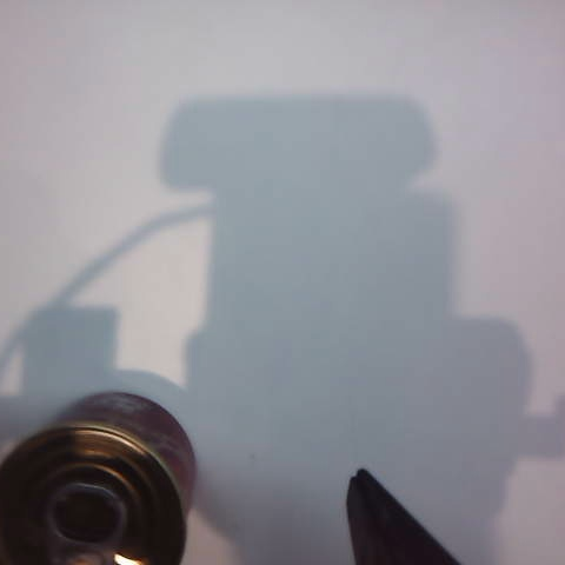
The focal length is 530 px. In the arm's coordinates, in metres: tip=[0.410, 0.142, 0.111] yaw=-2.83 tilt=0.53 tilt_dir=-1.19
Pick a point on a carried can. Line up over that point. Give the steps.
Carried can: at (94, 491)
Going straight down, the gripper lands at: (190, 390)
Error right in the picture ≈ -0.022 m
Error up in the picture ≈ -0.018 m
Picture right, in the arm's axes = (cos(yaw), sin(yaw)) = (cos(-2.83), sin(-2.83)) = (-0.952, -0.307)
Picture up, in the arm's axes = (-sin(yaw), cos(yaw)) = (0.307, -0.952)
Move = error right × picture right + error up × picture up = -0.022 × (-0.952, -0.307) + (-0.018) × (0.307, -0.952) = (0.015, 0.024) m
Goal = tip + move = (0.410, 0.142) + (0.015, 0.024) = (0.425, 0.166) m
Distance to move = √(0.015² + 0.024²) = 0.028 m
Already lined up (within 0.02 m)? 0.028 ≥ 0.02, so no
